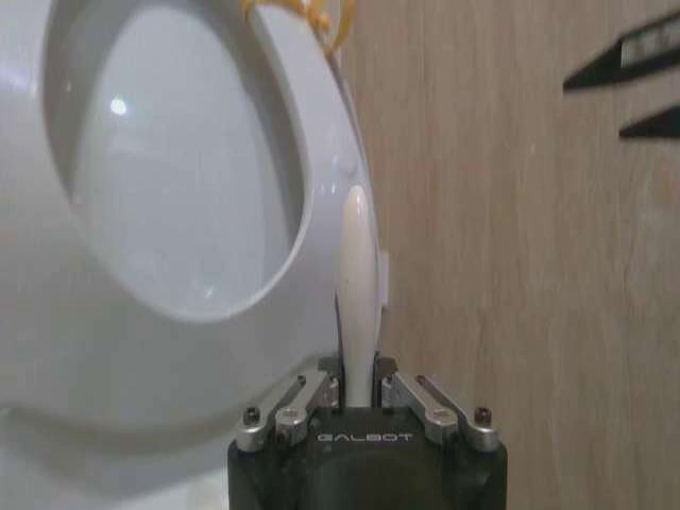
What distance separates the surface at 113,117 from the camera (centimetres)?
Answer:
around 30 centimeters
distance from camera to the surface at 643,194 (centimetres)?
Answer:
around 42 centimeters
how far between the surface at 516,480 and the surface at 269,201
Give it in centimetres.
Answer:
around 47 centimeters
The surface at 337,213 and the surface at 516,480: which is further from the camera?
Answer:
the surface at 516,480
